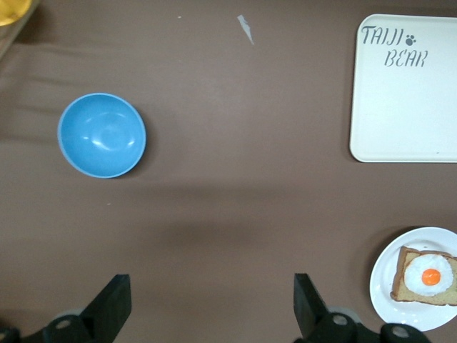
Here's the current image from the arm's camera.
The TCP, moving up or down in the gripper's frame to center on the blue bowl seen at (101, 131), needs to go 108 mm up.
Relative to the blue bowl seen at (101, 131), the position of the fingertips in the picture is lower.
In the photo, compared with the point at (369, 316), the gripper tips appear higher.
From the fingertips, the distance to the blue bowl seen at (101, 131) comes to 394 mm.
